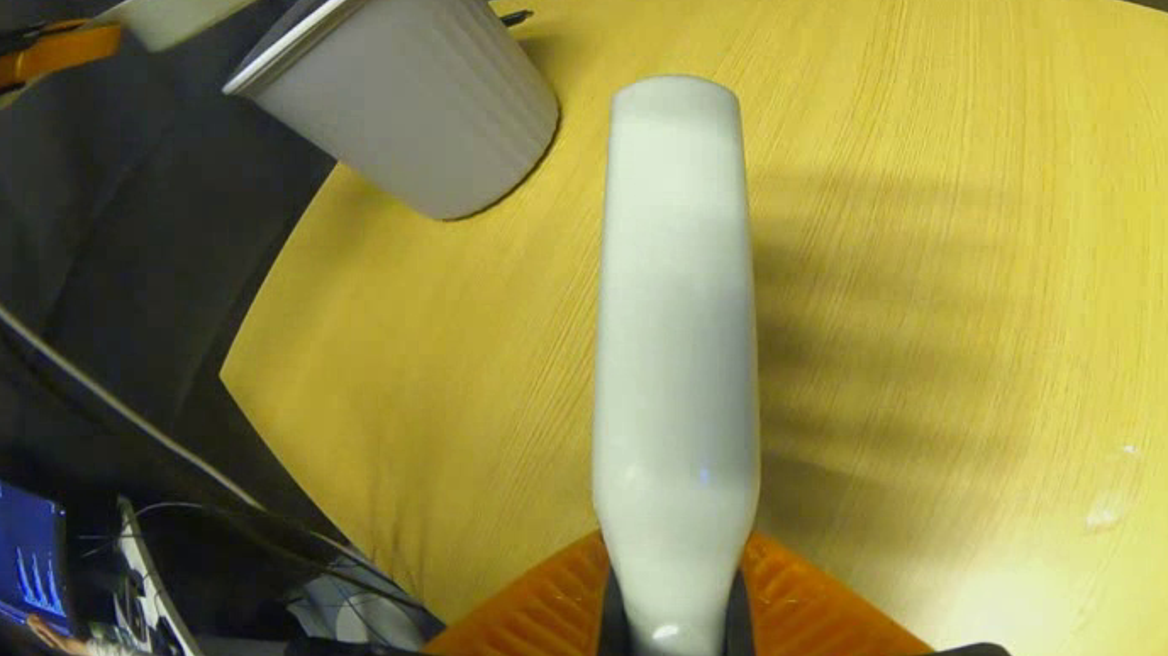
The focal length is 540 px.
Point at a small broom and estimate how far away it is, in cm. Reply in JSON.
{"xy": [673, 304], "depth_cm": 10.6}
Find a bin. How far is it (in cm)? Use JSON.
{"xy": [400, 85], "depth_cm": 31.0}
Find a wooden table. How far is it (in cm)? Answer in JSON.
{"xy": [1017, 268], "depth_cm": 26.0}
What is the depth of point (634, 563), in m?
0.10
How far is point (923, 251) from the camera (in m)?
0.29
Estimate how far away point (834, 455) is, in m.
0.26
